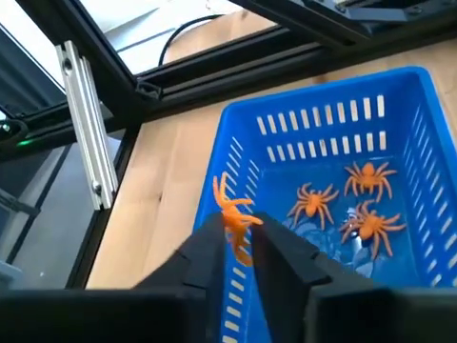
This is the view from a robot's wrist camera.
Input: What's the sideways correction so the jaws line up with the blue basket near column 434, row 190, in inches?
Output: With respect to the gripper tips, the lateral displacement of the blue basket near column 434, row 190 is 3.5 in right.
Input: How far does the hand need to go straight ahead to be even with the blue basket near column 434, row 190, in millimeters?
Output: The along-axis distance from the fingertips to the blue basket near column 434, row 190 works out to 28 mm.
